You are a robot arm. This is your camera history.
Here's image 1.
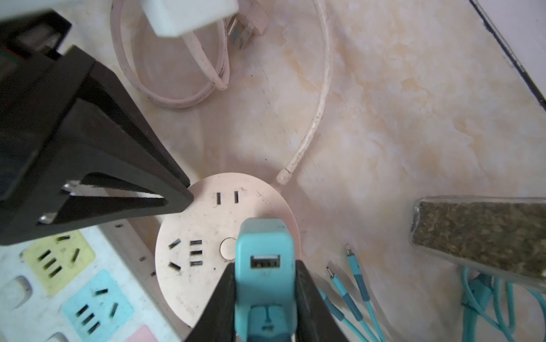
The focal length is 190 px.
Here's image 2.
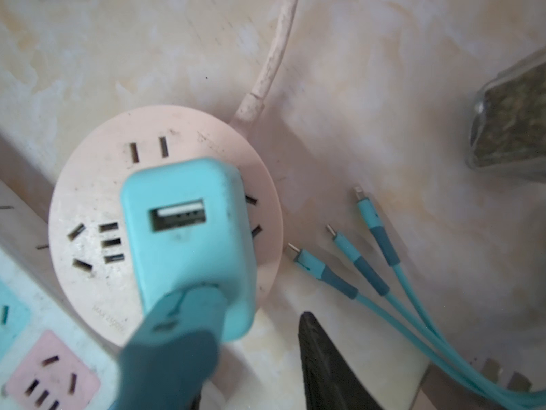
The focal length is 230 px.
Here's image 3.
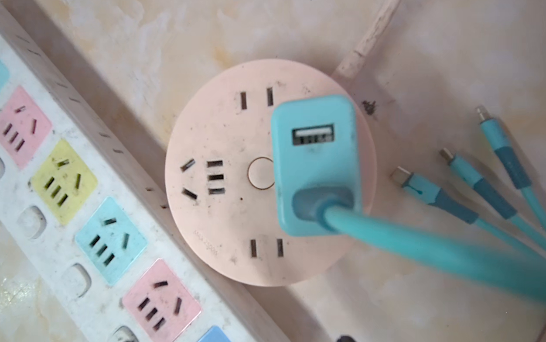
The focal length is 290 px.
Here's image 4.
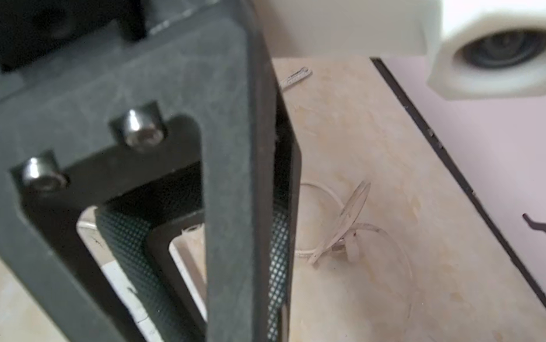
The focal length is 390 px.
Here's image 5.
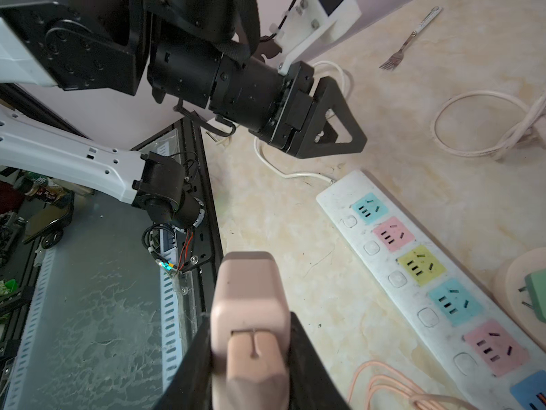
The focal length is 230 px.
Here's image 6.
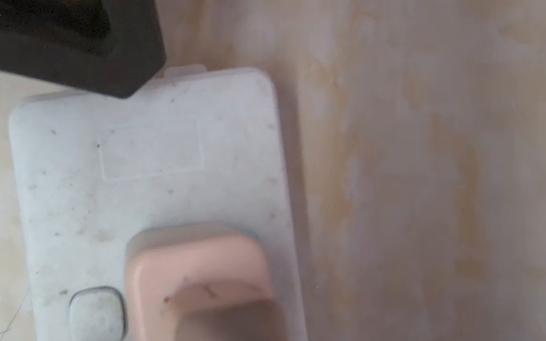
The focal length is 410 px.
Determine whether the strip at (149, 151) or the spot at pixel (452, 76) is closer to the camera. The strip at (149, 151).
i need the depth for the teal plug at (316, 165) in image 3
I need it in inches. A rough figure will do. 4 in.
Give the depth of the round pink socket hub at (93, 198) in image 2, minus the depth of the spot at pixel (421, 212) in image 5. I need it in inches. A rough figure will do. -10 in.
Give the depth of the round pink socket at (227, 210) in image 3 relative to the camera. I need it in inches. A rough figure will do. 6 in.
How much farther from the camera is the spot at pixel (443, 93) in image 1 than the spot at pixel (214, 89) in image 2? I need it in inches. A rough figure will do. 3 in.
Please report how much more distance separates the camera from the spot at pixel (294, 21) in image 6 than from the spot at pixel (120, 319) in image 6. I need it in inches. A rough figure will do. 2 in.
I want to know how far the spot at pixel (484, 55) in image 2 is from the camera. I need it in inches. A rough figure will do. 5 in.
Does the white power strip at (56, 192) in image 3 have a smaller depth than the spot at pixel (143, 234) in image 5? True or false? True.
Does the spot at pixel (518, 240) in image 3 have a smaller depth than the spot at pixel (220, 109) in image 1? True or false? True.
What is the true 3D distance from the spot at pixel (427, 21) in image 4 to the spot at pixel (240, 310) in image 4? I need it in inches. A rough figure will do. 3 in.
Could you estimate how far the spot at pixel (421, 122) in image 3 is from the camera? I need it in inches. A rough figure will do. 6 in.
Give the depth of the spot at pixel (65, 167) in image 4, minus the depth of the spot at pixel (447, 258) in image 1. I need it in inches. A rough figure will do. -3 in.
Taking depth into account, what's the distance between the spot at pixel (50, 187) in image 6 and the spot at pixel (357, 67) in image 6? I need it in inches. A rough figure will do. 5 in.
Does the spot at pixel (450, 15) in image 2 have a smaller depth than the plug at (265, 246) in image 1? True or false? False.
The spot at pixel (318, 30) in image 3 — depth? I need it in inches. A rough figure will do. 7 in.
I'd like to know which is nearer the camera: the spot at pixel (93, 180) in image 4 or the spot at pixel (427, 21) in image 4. The spot at pixel (93, 180) in image 4.
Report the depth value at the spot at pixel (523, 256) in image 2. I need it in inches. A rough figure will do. 5 in.
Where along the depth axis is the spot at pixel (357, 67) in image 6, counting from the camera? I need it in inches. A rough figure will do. 7 in.
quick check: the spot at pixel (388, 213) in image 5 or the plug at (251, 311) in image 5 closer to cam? The plug at (251, 311) in image 5.
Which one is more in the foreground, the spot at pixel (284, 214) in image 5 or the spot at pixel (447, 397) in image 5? The spot at pixel (447, 397) in image 5.
